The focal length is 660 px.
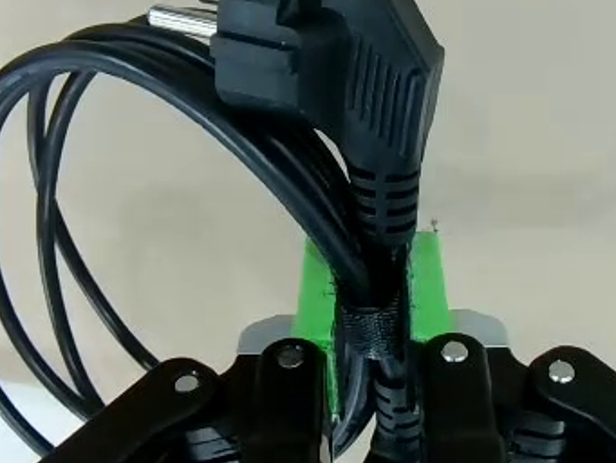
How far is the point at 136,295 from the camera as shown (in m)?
0.373

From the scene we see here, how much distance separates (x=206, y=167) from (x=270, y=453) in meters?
0.241

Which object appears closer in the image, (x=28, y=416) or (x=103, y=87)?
(x=103, y=87)

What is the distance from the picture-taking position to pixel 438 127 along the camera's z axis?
0.939 ft

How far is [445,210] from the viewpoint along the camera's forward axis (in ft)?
0.998

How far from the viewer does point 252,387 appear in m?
0.112

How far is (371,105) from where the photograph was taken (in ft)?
0.397

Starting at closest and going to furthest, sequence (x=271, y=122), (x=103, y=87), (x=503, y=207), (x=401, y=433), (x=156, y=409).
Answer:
1. (x=156, y=409)
2. (x=271, y=122)
3. (x=401, y=433)
4. (x=503, y=207)
5. (x=103, y=87)

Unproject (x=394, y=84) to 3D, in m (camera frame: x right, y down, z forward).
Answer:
(0.016, -0.027, 0.117)

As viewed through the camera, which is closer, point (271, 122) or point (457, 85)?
point (271, 122)

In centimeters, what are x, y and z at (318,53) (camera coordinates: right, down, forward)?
(0.2, -3.2, 11.5)

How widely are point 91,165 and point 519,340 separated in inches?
9.64

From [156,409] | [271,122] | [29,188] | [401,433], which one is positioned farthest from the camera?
[29,188]

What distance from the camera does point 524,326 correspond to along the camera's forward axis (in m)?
0.324

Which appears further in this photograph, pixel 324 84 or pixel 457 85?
pixel 457 85

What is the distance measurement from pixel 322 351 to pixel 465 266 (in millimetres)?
210

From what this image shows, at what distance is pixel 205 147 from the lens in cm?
31.8

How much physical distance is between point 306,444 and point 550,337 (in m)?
0.260

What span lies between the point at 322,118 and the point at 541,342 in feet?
0.814

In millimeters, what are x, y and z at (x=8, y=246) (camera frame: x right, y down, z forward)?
(-189, 13, 384)

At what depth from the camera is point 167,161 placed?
12.88 inches

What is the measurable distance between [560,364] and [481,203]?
19.7cm

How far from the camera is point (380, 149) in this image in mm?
126
